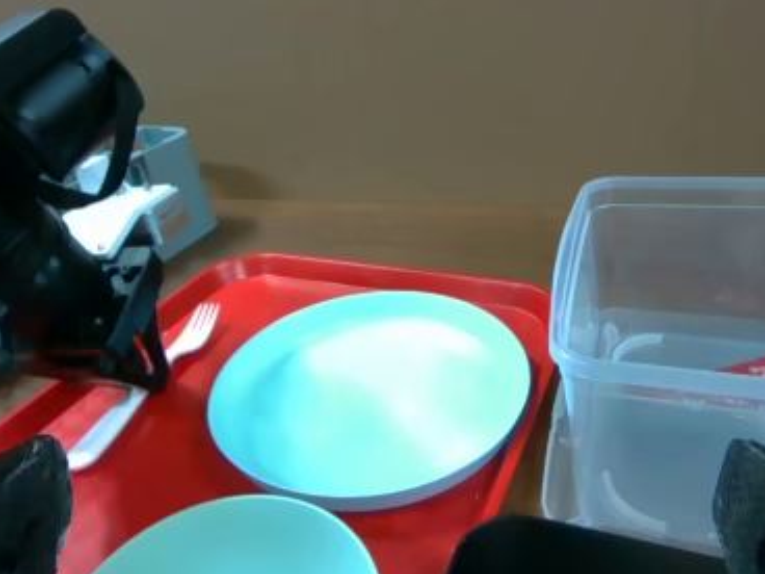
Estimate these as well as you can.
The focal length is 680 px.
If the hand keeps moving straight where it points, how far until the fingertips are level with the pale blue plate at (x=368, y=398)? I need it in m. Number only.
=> 0.247
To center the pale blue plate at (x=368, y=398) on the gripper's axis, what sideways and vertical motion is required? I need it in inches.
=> left: 0.6, then down: 7.4
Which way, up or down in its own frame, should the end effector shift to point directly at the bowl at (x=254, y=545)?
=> down
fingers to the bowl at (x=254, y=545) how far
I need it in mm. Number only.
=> 215
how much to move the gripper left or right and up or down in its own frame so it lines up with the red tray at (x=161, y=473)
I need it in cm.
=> left: 12.7, then down: 20.4
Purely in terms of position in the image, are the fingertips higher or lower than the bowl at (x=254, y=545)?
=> higher
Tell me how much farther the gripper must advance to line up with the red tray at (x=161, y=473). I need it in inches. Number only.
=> 8.0
